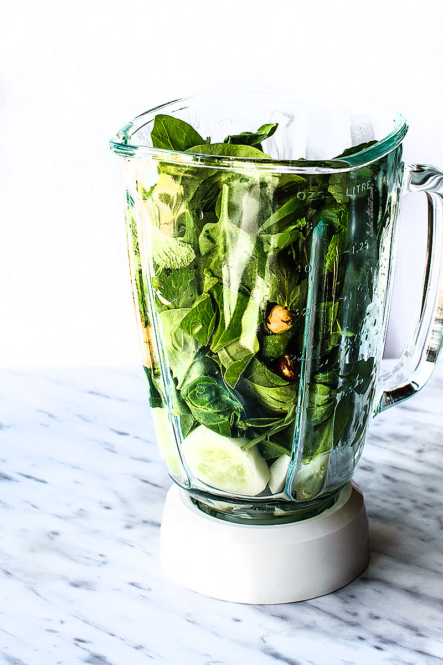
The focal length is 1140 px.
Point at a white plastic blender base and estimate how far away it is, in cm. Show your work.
Pixel: (263, 552)
Opposite edges: (160, 552), (367, 550)
Size in the image = √((367 - 160)² + (552 - 550)²) = 207 px
Physical size ≈ 10.9 cm
Depth = focal length × physical size / size in the image = 1140 × 10.9 / 207 = 60.0 cm
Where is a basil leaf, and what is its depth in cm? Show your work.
Pixel: (173, 133)
Opposite edges: (152, 127), (204, 142)
Size in the image = √((204 - 152)² + (142 - 127)²) = 54 px
Physical size ≈ 2.8 cm
Depth = focal length × physical size / size in the image = 1140 × 2.8 / 54 = 59.1 cm
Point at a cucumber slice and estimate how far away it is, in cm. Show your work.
Pixel: (224, 462)
Opposite edges: (184, 441), (266, 484)
Size in the image = √((266 - 184)² + (484 - 441)²) = 93 px
Physical size ≈ 4.7 cm
Depth = focal length × physical size / size in the image = 1140 × 4.7 / 93 = 57.6 cm
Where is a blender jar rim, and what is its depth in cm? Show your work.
Pixel: (255, 162)
Opposite edges: (109, 142), (400, 142)
Size in the image = 400 - 109 = 291 px
Physical size ≈ 13.6 cm
Depth = focal length × physical size / size in the image = 1140 × 13.6 / 291 = 53.3 cm
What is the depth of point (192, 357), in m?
0.568
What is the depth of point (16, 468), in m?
0.733
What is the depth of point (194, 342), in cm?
56.3
